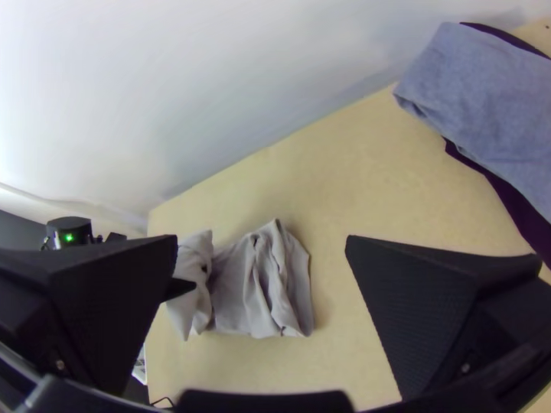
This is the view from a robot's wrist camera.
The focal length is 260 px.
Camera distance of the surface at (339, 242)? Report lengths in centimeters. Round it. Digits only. 37
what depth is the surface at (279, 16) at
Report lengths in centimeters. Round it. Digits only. 32
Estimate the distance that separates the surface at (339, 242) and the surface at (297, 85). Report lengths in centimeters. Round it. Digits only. 30
